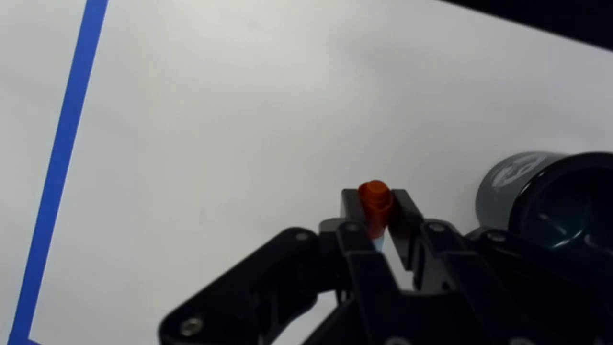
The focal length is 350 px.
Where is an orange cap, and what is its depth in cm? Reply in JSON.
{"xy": [373, 190], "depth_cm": 15.9}
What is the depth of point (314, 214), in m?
0.34
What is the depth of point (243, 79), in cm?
33.7
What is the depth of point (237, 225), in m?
0.36
